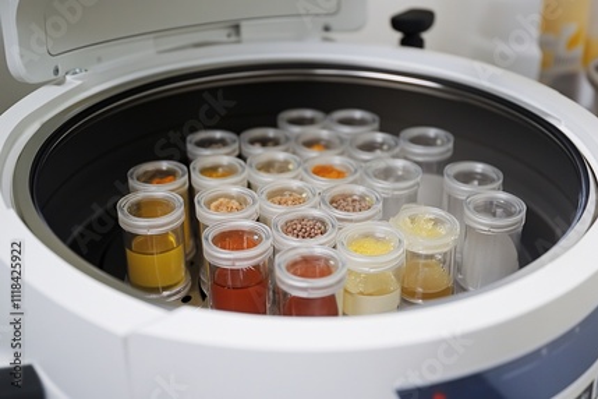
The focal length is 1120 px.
Along whichever side is longest, how long is the small glass vial at pixel column 464, row 189 in inches?
2.6 inches

Of the small glass vial at pixel column 464, row 189 and the vial lid at pixel column 304, row 268, which one is farther from the camera?
the small glass vial

need width of the vial lid at pixel column 304, row 268
Measure in inches.
1.4 inches

Find the true width of the small glass vial at pixel column 464, row 189. Measure in inches.
1.4 inches

